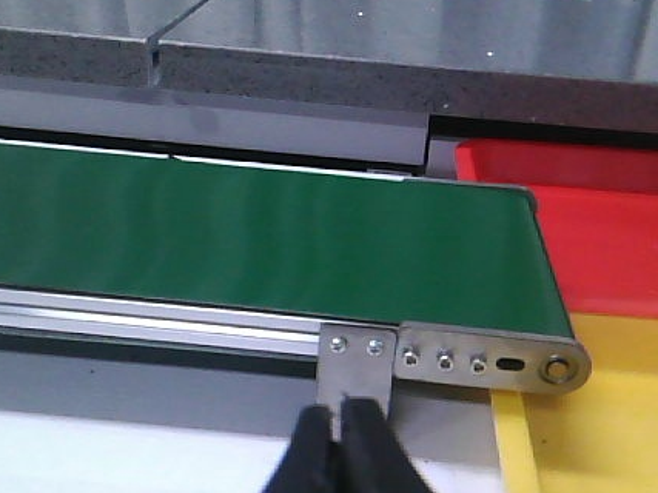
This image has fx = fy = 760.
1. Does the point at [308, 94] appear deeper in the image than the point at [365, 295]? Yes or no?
Yes.
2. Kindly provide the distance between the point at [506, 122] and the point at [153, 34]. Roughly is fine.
290 mm.
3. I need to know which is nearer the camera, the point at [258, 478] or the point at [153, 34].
The point at [258, 478].
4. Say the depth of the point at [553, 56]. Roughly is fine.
631 mm.
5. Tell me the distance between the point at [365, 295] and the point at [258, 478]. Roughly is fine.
93 mm.
